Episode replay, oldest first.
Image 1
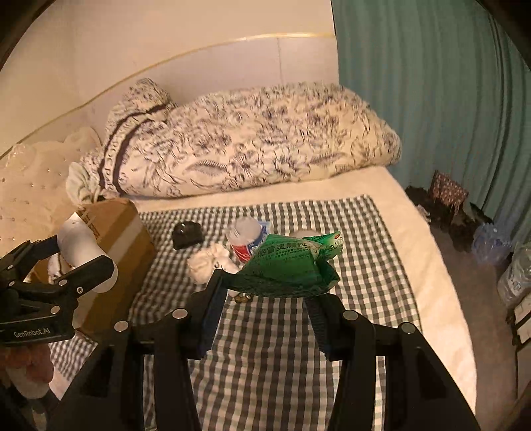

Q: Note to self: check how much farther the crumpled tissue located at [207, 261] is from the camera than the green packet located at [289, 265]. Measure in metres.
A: Approximately 0.26m.
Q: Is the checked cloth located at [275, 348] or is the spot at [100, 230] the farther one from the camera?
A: The spot at [100, 230] lies farther out.
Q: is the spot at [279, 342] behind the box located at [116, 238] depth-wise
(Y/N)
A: N.
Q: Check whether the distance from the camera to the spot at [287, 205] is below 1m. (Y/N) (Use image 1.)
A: Y.
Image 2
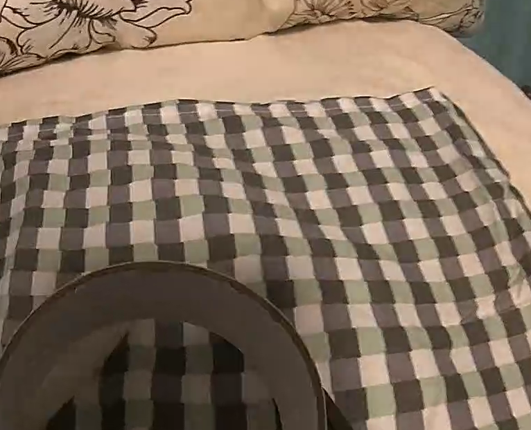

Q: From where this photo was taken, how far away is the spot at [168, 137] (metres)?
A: About 0.20m.
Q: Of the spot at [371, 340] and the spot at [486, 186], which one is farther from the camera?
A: It would be the spot at [486, 186].
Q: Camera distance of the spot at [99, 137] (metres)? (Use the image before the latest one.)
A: Depth: 1.28m.
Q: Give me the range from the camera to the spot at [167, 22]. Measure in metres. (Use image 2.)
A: Close to 0.29m.
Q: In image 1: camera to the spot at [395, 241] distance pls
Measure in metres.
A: The camera is 0.36m from the spot at [395, 241].
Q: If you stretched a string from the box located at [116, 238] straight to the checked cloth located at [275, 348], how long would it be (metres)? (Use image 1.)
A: My estimate is 0.33m.
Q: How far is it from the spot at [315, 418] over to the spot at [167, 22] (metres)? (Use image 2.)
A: Straight line: 0.29m.
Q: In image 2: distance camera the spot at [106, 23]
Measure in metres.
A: Around 0.28m.
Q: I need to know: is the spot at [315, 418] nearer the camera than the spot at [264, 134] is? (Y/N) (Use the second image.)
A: Y.
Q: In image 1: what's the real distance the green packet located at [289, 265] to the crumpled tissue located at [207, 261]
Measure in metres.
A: 0.29m
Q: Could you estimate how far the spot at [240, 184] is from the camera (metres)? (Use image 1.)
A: It's 0.58m away.
